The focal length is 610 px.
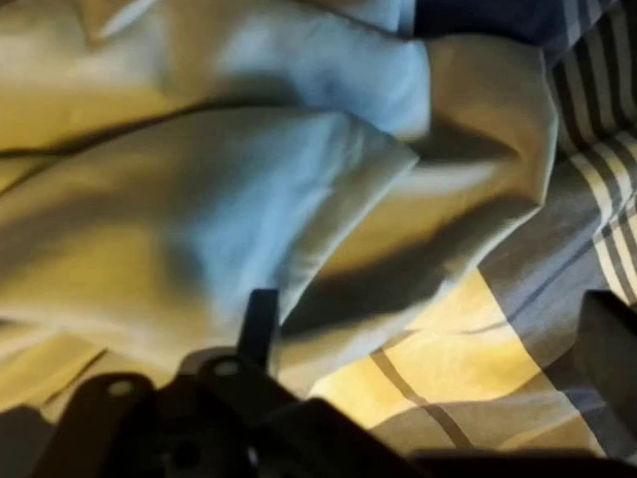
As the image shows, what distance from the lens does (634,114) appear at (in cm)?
26.8

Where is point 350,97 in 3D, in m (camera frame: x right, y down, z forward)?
(0.011, -0.048, 0.207)

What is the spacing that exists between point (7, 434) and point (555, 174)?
303mm

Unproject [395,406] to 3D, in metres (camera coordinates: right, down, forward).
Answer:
(0.048, 0.105, 0.380)

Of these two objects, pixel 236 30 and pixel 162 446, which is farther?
pixel 236 30

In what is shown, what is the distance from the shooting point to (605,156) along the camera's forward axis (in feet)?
0.864

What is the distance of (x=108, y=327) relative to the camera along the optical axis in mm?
189

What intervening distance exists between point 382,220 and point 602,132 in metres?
0.117

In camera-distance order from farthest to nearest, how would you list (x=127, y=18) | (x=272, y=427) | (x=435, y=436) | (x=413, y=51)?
(x=435, y=436) → (x=413, y=51) → (x=127, y=18) → (x=272, y=427)

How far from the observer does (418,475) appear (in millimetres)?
79

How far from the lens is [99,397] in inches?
4.10

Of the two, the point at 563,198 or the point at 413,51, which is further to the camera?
the point at 563,198

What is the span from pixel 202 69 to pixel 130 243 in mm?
59

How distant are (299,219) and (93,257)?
0.066 meters

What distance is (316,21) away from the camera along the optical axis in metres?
0.195

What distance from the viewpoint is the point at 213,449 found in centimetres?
11.4

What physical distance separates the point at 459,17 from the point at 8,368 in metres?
0.207

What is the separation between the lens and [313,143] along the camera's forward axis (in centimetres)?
19.9

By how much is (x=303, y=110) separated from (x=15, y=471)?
0.274 meters

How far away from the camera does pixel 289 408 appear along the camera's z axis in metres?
0.097

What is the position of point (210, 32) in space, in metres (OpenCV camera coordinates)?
(-0.033, -0.064, 0.189)

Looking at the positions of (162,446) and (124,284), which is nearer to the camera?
(162,446)

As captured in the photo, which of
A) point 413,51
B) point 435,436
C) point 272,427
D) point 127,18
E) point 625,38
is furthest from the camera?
point 435,436
